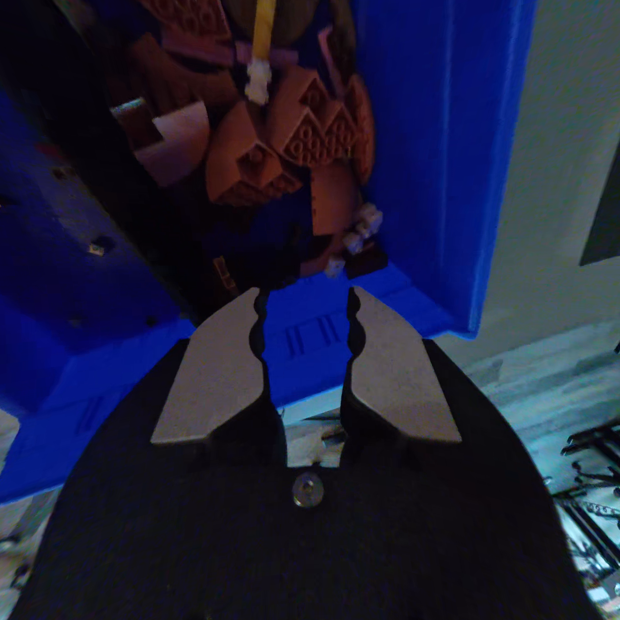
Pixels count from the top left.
Which is more close to camera, the point at (439, 605) or the blue bin near (436, 168)?
a) the blue bin near (436, 168)
b) the point at (439, 605)
b) the point at (439, 605)
Could you estimate how much farther the point at (572, 304) is from the camera than the brown bricks near (268, 151)?
a) 22.3 centimetres
b) 15.5 centimetres
c) 32.1 centimetres
b) 15.5 centimetres
How far is the point at (438, 458) from me, looking through this camera?
a) 5.8 centimetres
b) 3.0 centimetres
a) 5.8 centimetres
How far into the scene is the point at (262, 246), counting from the camera?
a) 35.2 centimetres
b) 18.7 centimetres
b) 18.7 centimetres
Which would the camera see as farther away: the point at (595, 553) or the point at (46, 101)?
a) the point at (46, 101)
b) the point at (595, 553)
b) the point at (595, 553)
What distance separates the blue bin near (436, 168) from the brown bricks near (268, 151)?
a) 5.3 centimetres
b) 8.2 centimetres
b) 8.2 centimetres
